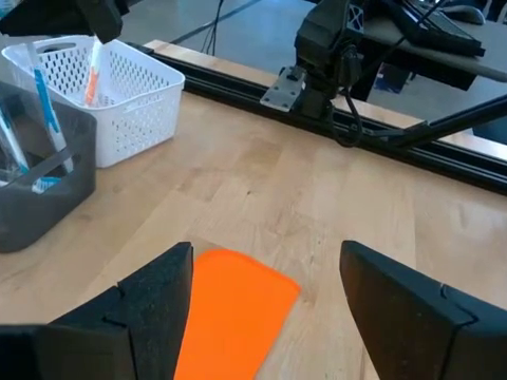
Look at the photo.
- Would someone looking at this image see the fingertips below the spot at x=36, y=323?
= no
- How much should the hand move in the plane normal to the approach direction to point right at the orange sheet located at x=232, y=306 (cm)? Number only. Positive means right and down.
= (-1.1, 13.7)
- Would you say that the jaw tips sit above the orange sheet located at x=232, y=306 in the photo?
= yes
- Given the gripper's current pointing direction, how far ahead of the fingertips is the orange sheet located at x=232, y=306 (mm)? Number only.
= 147
